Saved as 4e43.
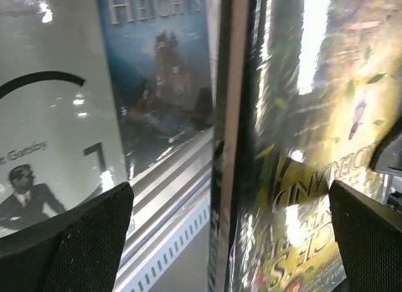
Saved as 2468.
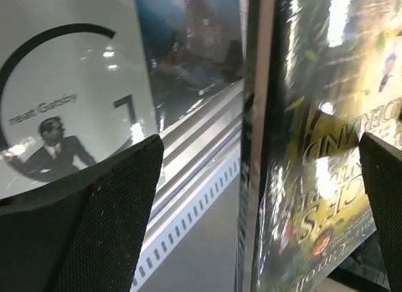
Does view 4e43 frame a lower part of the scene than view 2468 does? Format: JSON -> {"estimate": "no"}
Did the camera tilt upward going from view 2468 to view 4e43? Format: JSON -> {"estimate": "yes"}
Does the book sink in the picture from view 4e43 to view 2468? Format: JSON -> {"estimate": "no"}
